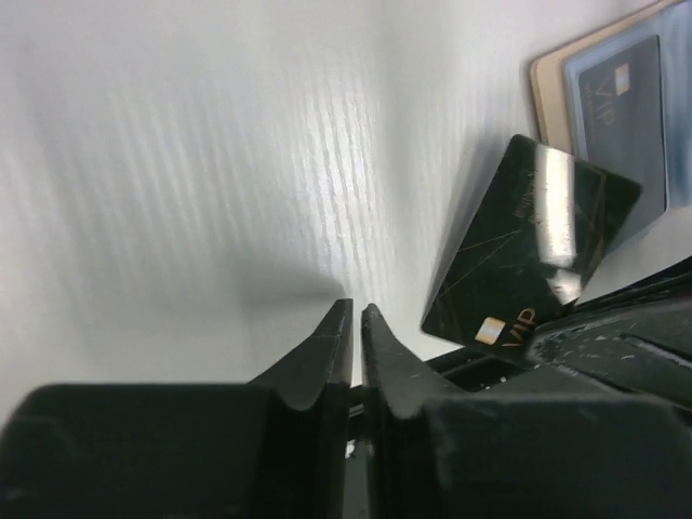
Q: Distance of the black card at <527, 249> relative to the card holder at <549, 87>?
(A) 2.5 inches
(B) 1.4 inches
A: A
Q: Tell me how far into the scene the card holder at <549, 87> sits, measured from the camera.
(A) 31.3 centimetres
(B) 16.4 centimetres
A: B
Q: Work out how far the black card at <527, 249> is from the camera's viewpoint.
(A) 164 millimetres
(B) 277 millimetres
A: A
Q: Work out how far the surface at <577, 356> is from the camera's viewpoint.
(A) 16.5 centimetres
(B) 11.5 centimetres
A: A
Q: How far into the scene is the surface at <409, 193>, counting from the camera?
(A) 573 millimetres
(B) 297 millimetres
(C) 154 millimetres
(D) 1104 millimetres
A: C
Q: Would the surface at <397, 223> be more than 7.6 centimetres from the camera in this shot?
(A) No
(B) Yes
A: B
